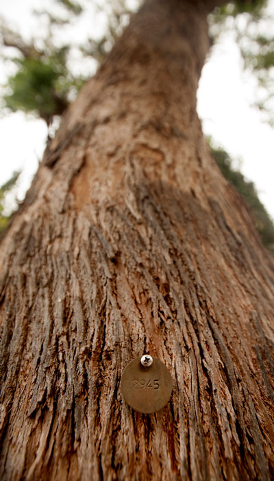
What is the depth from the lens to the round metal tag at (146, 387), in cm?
21.0
